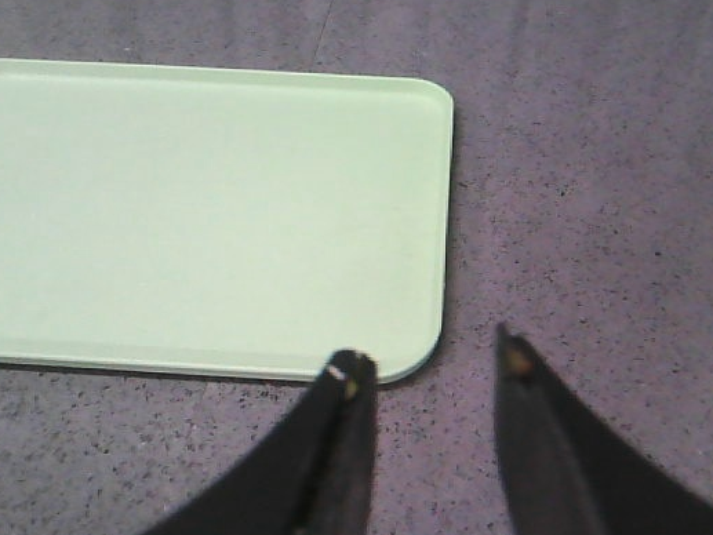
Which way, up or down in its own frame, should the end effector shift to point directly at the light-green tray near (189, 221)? Down.
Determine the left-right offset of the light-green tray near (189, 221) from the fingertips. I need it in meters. Left 0.142 meters.
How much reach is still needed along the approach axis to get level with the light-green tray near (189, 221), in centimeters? About 27.9 centimeters.
